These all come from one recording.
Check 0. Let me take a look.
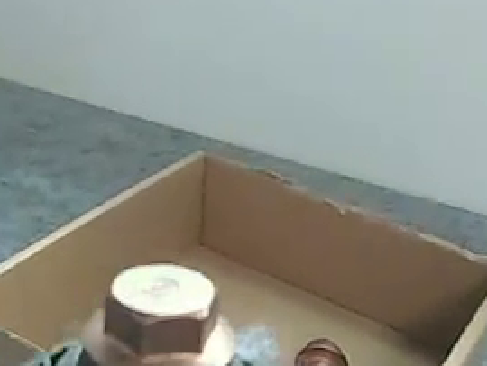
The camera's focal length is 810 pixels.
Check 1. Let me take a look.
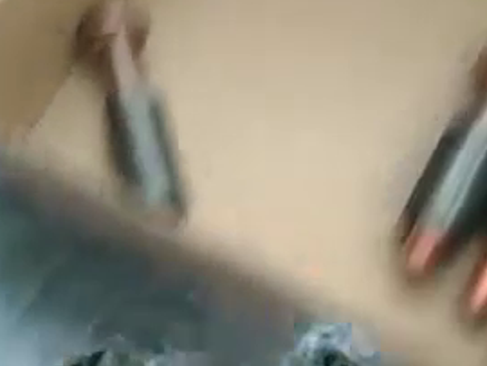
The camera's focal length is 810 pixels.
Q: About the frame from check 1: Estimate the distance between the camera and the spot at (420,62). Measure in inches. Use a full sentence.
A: Along the camera's viewing axis, the spot at (420,62) is 9.4 inches out.
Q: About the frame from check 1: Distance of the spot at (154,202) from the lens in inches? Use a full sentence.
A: The spot at (154,202) lies at roughly 8.2 inches from the camera.
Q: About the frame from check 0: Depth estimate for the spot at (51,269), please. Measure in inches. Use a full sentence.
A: Seen from the camera, the spot at (51,269) lies at a depth of 12.1 inches.
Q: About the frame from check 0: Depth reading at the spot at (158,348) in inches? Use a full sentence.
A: The distance from the camera to the spot at (158,348) is 4.1 inches.
